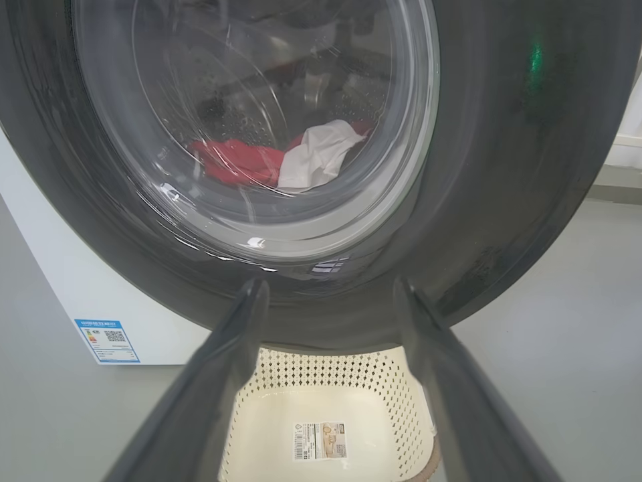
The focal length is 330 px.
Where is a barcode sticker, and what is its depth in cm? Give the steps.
Position in the image: (317, 437)
Endpoints: (292, 442), (346, 439)
Size in the image = sqrt((346 - 292)^2 + (442 - 439)^2) = 54 px
True size: about 8.2 cm
Distance from the camera = focal length * true size / size in the image = 330 * 8.2 / 54 = 50.1 cm
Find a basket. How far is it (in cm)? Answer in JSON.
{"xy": [350, 397], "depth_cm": 55.4}
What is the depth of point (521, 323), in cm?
73.4
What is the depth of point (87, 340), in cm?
51.0
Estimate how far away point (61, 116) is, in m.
0.290
